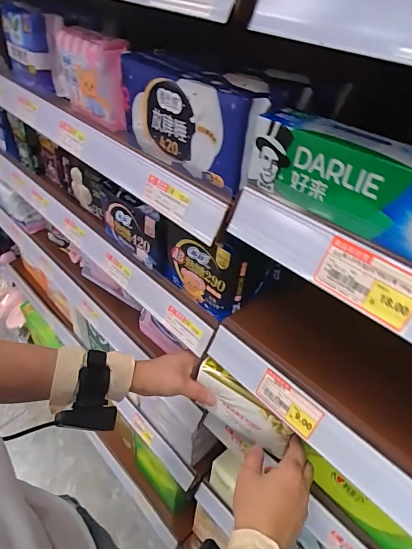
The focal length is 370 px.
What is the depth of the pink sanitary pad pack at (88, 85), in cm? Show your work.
Opposite edges: (96, 32), (96, 123)
Real size ≈ 11.2 cm
Size in the image = 123 - 32 = 91 px
Distance from the camera = focal length × real size / size in the image = 370 × 11.2 / 91 = 45.5 cm
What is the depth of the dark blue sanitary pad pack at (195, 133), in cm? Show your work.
Opposite edges: (121, 58), (270, 107)
Real size ≈ 16.0 cm
Size in the image = √((270 - 121)² + (107 - 58)²) = 157 px
Distance from the camera = focal length × real size / size in the image = 370 × 16.0 / 157 = 37.7 cm
